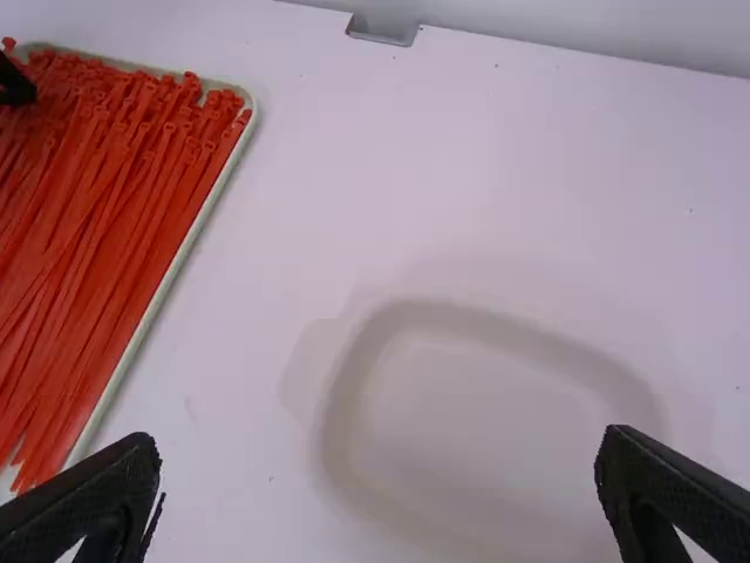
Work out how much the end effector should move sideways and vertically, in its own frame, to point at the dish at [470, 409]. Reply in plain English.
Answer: Aligning the claw with the dish at [470, 409] in the gripper's frame takes 5.8 cm to the right and 12.3 cm down.
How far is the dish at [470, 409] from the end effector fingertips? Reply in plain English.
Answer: The Euclidean distance from the gripper fingertips to the dish at [470, 409] is 20.7 cm.
